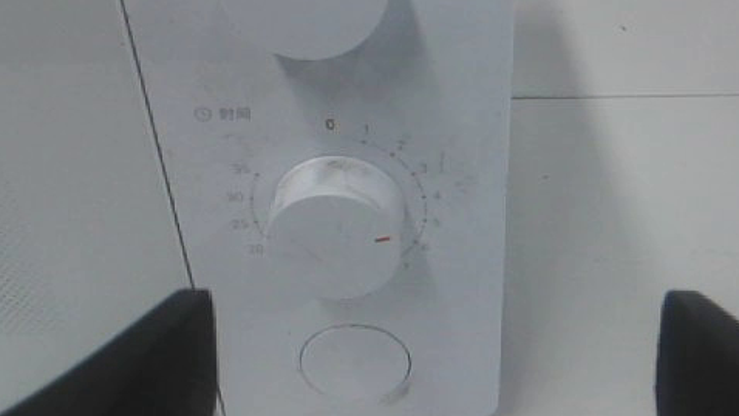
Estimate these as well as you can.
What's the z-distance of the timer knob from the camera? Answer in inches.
7.8

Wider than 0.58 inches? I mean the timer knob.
Yes.

